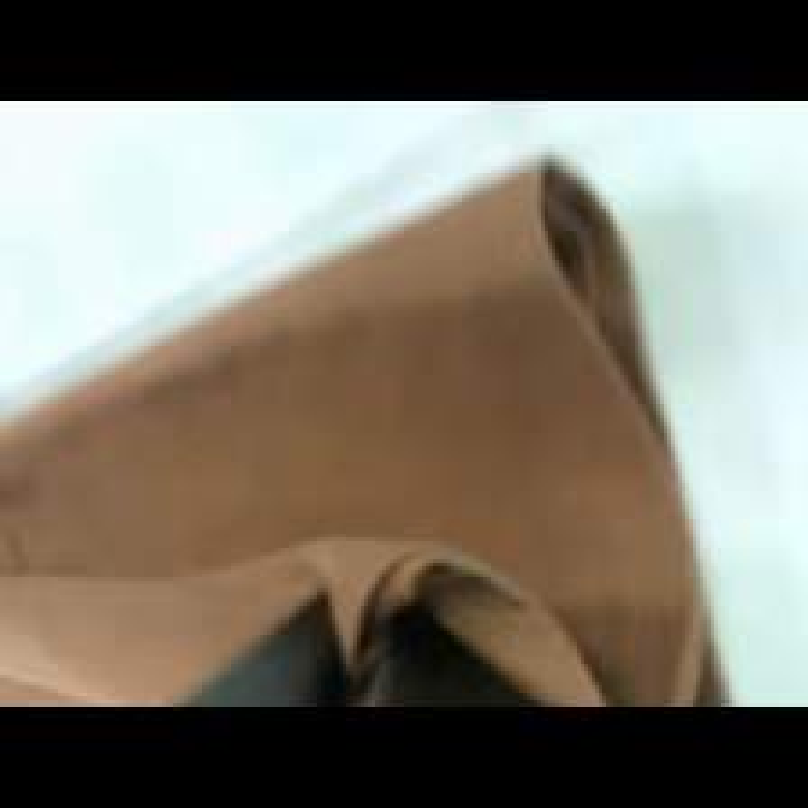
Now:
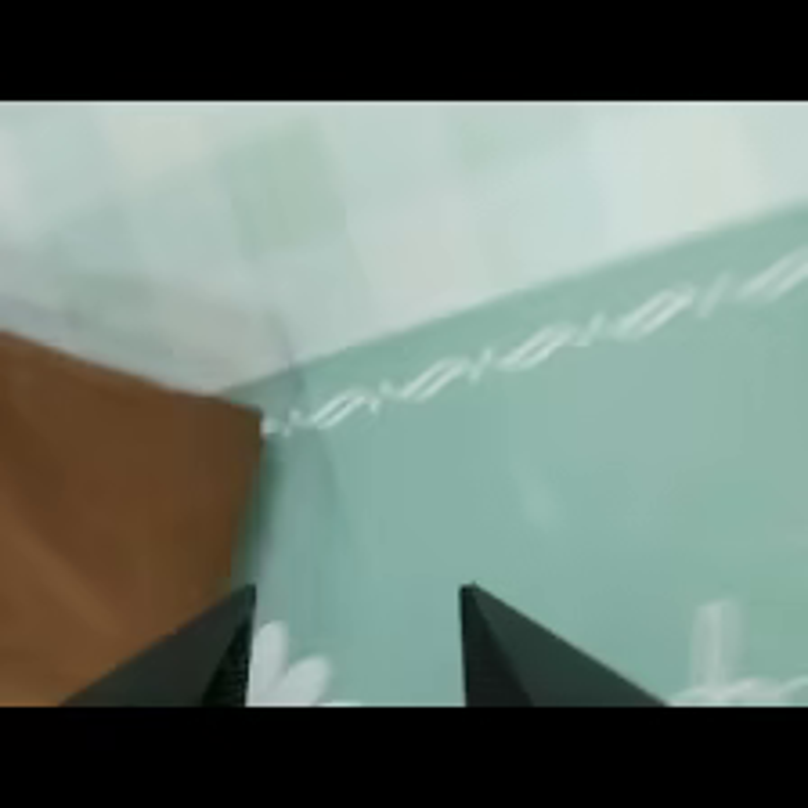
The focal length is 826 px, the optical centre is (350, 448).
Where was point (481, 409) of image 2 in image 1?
out of view
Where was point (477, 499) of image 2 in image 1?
out of view
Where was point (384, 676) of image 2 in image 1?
out of view
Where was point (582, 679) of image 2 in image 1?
on the gripper
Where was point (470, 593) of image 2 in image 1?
on the gripper
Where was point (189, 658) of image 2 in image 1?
on the gripper
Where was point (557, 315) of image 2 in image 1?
out of view
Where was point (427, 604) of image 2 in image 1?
out of view
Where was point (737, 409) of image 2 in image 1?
out of view
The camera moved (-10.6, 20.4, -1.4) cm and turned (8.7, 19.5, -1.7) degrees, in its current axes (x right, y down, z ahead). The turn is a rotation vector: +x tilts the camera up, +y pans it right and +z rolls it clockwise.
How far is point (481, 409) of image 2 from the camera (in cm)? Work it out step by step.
Same point in image 1: out of view, so can't triangulate
Estimated depth: about 27.9 cm
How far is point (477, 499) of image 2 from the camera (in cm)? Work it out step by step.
Same point in image 1: out of view, so can't triangulate
Estimated depth: about 28.2 cm
